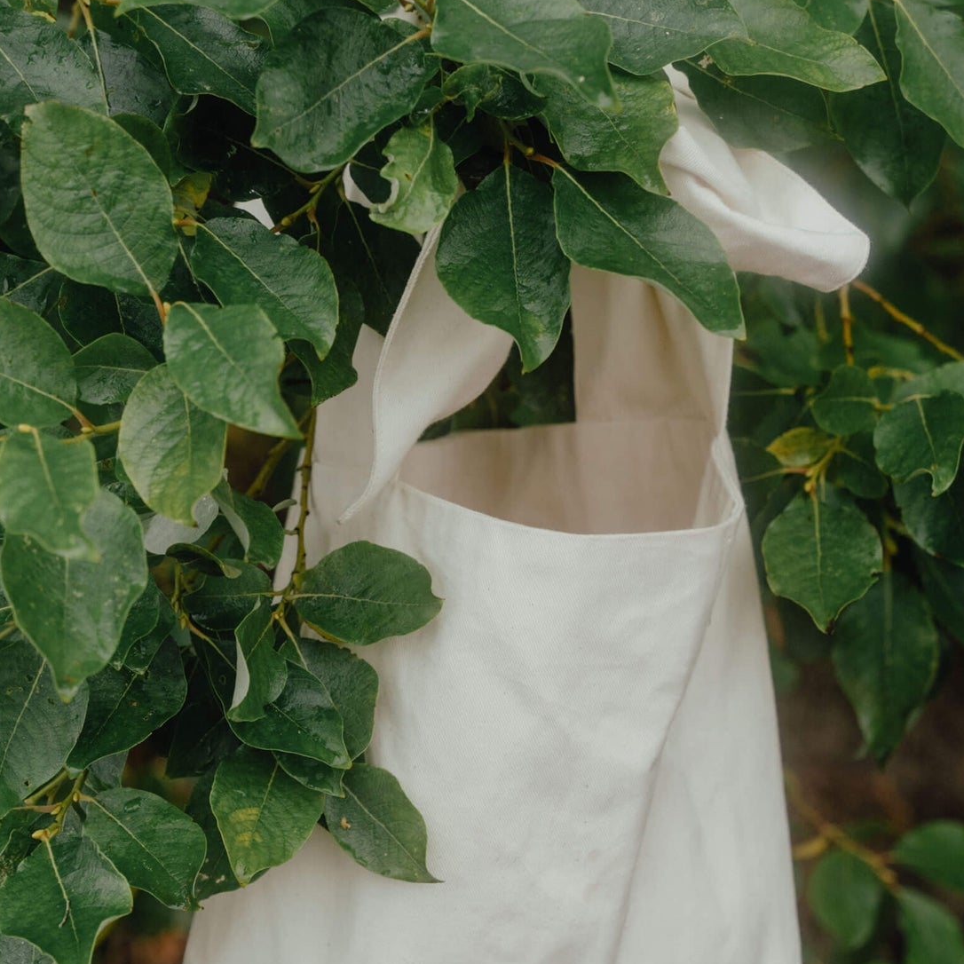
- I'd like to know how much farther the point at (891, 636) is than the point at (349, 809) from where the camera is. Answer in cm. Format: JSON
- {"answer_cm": 19.8}
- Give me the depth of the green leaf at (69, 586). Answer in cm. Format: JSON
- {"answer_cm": 70.2}
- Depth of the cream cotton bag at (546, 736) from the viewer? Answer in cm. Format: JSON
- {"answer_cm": 88.6}
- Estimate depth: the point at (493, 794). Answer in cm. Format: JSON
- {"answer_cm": 88.9}
